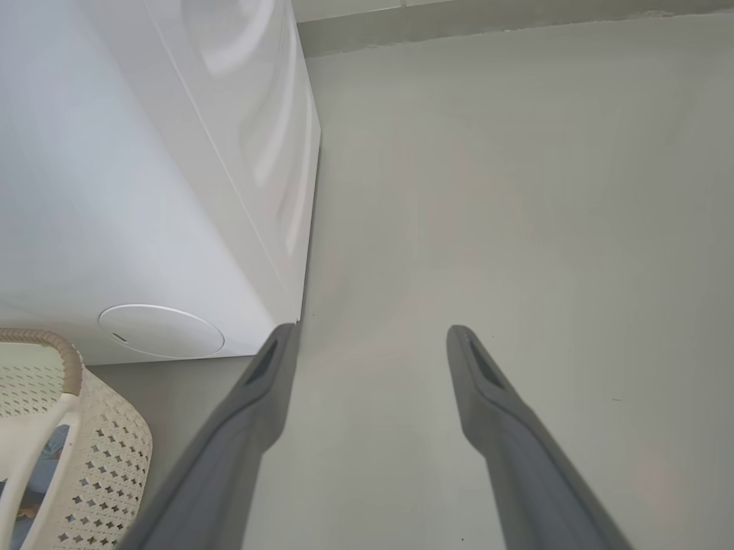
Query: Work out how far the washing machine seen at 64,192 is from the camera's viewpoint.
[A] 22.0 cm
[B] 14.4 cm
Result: [A] 22.0 cm
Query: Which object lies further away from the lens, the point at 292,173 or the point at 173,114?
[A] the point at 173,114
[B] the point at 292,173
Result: [B] the point at 292,173
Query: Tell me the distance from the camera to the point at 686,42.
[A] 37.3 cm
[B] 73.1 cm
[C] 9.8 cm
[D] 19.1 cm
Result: [B] 73.1 cm
